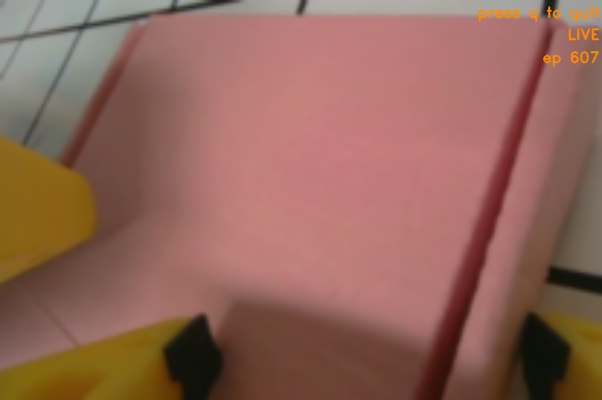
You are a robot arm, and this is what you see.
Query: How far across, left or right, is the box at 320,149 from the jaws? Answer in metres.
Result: left 0.01 metres
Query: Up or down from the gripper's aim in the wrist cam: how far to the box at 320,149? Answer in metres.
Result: up 0.03 metres
